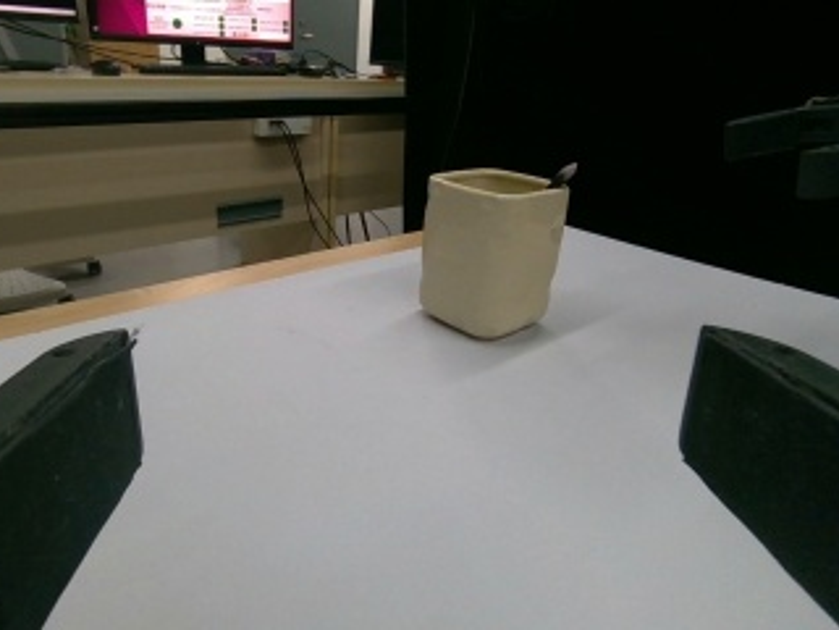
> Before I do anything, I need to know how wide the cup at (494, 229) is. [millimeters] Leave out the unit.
99
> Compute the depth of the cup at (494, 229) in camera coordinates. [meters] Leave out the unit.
0.377
